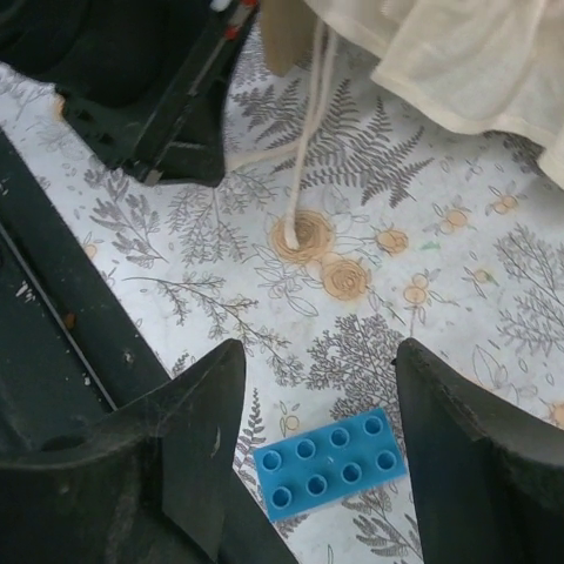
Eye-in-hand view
In the camera view, is neither 'the gripper is left of the cream ruffle' nor 'the cream ruffle is right of the gripper' false?
yes
Packing a shelf left to right in the order shown in the photo, does the blue toy brick located at (340, 458) go in before or after the cream ruffle?
before
